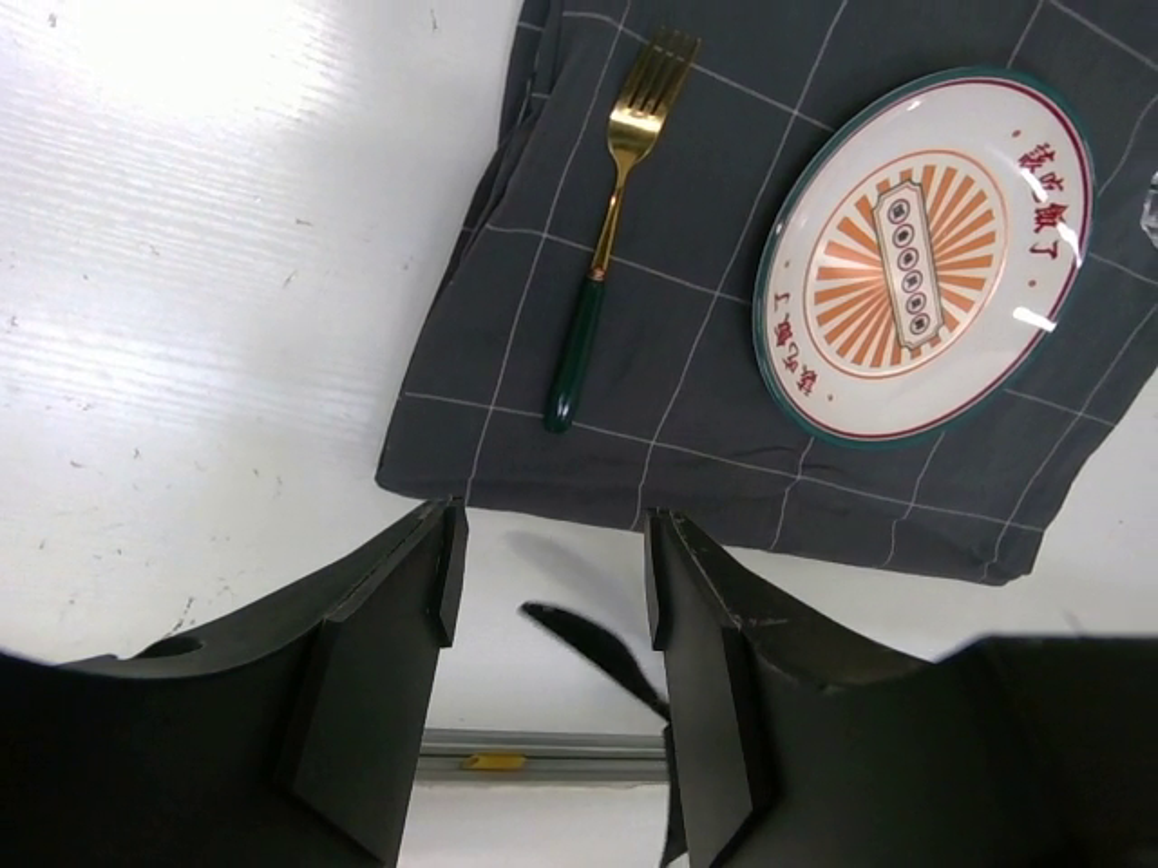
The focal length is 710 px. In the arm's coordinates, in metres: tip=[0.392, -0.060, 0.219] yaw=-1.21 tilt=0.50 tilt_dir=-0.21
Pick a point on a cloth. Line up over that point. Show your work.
Cloth: at (681, 429)
Spot straight below the gripper: (446, 289)
Error right in the image ≈ 0.124 m
Error up in the image ≈ -0.091 m
Image right, in the arm's axes = (cos(yaw), sin(yaw)) = (cos(-1.21), sin(-1.21)) = (0.353, -0.936)
Image up, in the arm's axes = (-sin(yaw), cos(yaw)) = (0.936, 0.353)
Move = error right × image right + error up × image up = 0.124 × (0.353, -0.936) + (-0.091) × (0.936, 0.353) = (-0.041, -0.148) m
Goal = tip + move = (0.392, -0.060) + (-0.041, -0.148) = (0.351, -0.208) m
Length of the move = √((-0.041)² + (-0.148)²) = 0.154 m
Lined up to begin with (within 0.02 m)? 0.154 ≥ 0.02, so no
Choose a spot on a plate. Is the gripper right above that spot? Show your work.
Plate: at (927, 248)
Spot straight below the gripper: (446, 289)
Error right in the image ≈ 0.257 m
Error up in the image ≈ 0.004 m
Image right, in the arm's axes = (cos(yaw), sin(yaw)) = (cos(-1.21), sin(-1.21)) = (0.353, -0.936)
Image up, in the arm's axes = (-sin(yaw), cos(yaw)) = (0.936, 0.353)
Move = error right × image right + error up × image up = 0.257 × (0.353, -0.936) + 0.004 × (0.936, 0.353) = (0.094, -0.239) m
Goal = tip + move = (0.392, -0.060) + (0.094, -0.239) = (0.486, -0.299) m
Length of the move = √(0.094² + (-0.239)²) = 0.257 m
Lined up (within 0.02 m)? 0.257 ≥ 0.02, so no
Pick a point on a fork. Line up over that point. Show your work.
Fork: at (661, 67)
Spot straight below the gripper: (446, 289)
Error right in the image ≈ 0.097 m
Error up in the image ≈ 0.088 m
Image right, in the arm's axes = (cos(yaw), sin(yaw)) = (cos(-1.21), sin(-1.21)) = (0.353, -0.936)
Image up, in the arm's axes = (-sin(yaw), cos(yaw)) = (0.936, 0.353)
Move = error right × image right + error up × image up = 0.097 × (0.353, -0.936) + 0.088 × (0.936, 0.353) = (0.117, -0.060) m
Goal = tip + move = (0.392, -0.060) + (0.117, -0.060) = (0.509, -0.120) m
Length of the move = √(0.117² + (-0.060)²) = 0.131 m
Lined up to begin with (within 0.02 m)? 0.131 ≥ 0.02, so no
